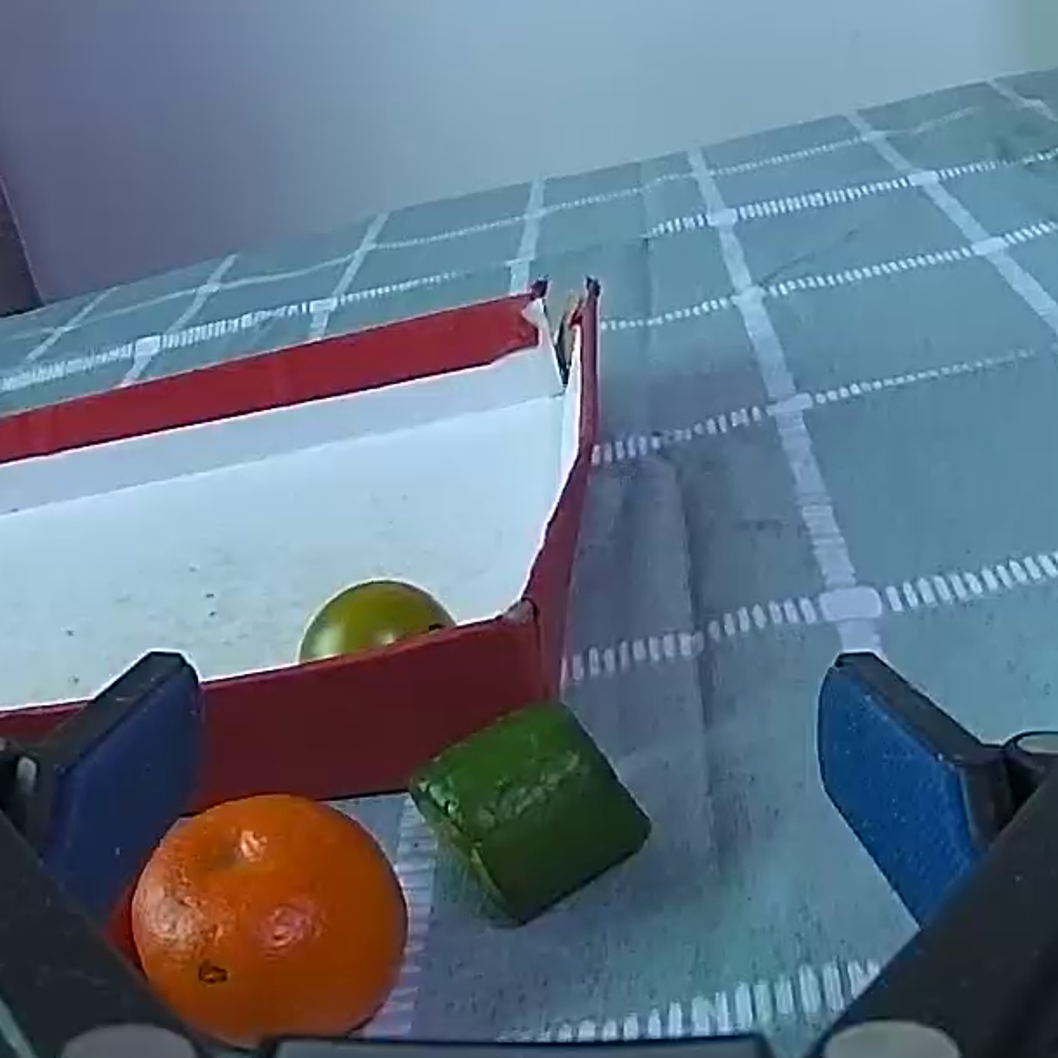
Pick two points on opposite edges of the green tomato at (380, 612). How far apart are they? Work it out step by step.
Actual size ≈ 2.7 cm
Opposite edges: (306, 628), (437, 601)
Size in pixels = sqrt((437 - 306)^2 + (628 - 601)^2) = 134 px
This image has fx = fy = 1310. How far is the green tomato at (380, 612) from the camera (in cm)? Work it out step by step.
Depth = focal length * actual size / size in pixels = 1310 * 2.7 / 134 = 26.4 cm
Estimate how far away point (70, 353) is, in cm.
64.0
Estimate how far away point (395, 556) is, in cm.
34.0
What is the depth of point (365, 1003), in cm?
18.3
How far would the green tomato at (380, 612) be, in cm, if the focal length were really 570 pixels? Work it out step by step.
Depth = focal length * actual size / size in pixels = 570 * 2.7 / 134 = 11.5 cm
